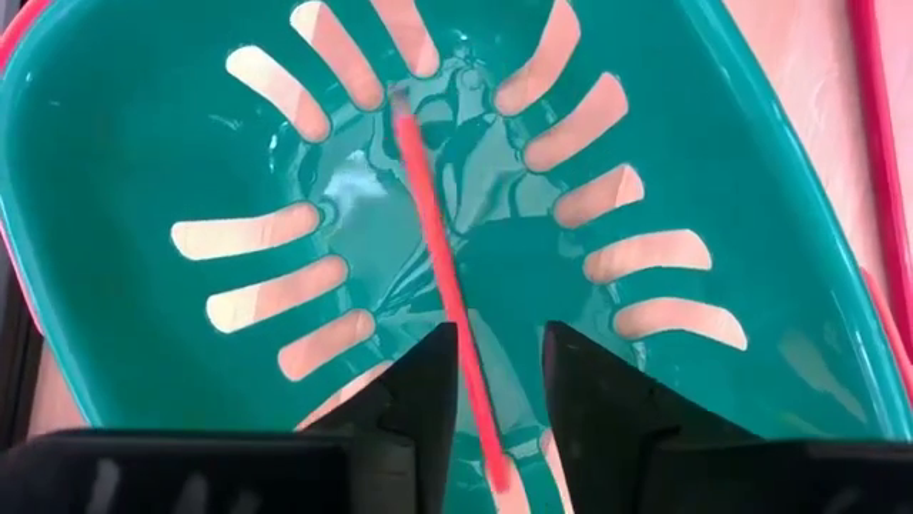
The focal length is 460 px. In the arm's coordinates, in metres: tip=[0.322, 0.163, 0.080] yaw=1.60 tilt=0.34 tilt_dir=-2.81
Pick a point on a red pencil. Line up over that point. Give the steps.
Red pencil: at (407, 130)
Where the gripper would land: (506, 302)
Offset right in the image ≈ -0.041 m
Offset up in the image ≈ 0.070 m
Image right, in the arm's axes = (cos(yaw), sin(yaw)) = (cos(1.60), sin(1.60)) = (-0.029, 1.000)
Image up, in the arm's axes = (-sin(yaw), cos(yaw)) = (-1.000, -0.029)
Move = offset right × image right + offset up × image up = -0.041 × (-0.029, 1.000) + 0.070 × (-1.000, -0.029) = (-0.069, -0.043) m
Target = tip + move = (0.322, 0.163) + (-0.069, -0.043) = (0.253, 0.120) m
Distance to move = √((-0.069)² + (-0.043)²) = 0.081 m
Lined up already (within 0.02 m)? 0.081 ≥ 0.02, so no
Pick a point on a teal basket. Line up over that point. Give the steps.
Teal basket: at (147, 144)
Where the gripper would land: (506, 302)
Offset right in the image ≈ -0.115 m
Offset up in the image ≈ 0.055 m
Image right, in the arm's axes = (cos(yaw), sin(yaw)) = (cos(1.60), sin(1.60)) = (-0.029, 1.000)
Image up, in the arm's axes = (-sin(yaw), cos(yaw)) = (-1.000, -0.029)
Move = offset right × image right + offset up × image up = -0.115 × (-0.029, 1.000) + 0.055 × (-1.000, -0.029) = (-0.052, -0.117) m
Target = tip + move = (0.322, 0.163) + (-0.052, -0.117) = (0.270, 0.046) m
Distance to move = √((-0.052)² + (-0.117)²) = 0.128 m
Lined up already (within 0.02 m)? 0.128 ≥ 0.02, so no
